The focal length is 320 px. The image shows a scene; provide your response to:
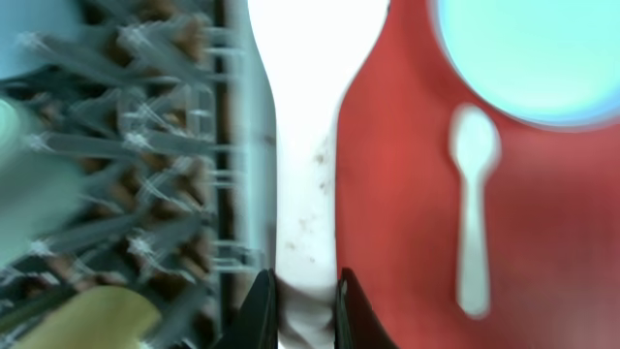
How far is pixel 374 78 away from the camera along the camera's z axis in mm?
242

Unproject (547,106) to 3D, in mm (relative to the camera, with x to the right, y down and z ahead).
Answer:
(181, -53, 237)

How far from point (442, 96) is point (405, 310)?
6.71 inches

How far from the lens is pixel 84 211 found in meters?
0.206

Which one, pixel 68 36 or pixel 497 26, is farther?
pixel 497 26

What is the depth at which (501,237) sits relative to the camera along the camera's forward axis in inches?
9.68

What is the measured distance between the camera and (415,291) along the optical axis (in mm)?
248

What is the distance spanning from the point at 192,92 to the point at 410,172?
175 millimetres

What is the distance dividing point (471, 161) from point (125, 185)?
10.58 inches

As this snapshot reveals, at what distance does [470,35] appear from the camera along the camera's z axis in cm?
23.8

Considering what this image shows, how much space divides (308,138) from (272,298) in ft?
0.127

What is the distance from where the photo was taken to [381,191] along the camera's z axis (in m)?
0.245

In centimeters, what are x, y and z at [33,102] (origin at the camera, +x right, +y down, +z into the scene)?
(-20.7, -5.5, 23.2)

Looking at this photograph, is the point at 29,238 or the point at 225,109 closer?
the point at 29,238

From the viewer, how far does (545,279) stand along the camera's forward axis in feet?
0.809

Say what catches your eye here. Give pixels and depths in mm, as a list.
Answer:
- yellow cup (88, 320): 180 mm
- white fork (305, 195): 75 mm

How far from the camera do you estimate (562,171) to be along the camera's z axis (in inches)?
9.58
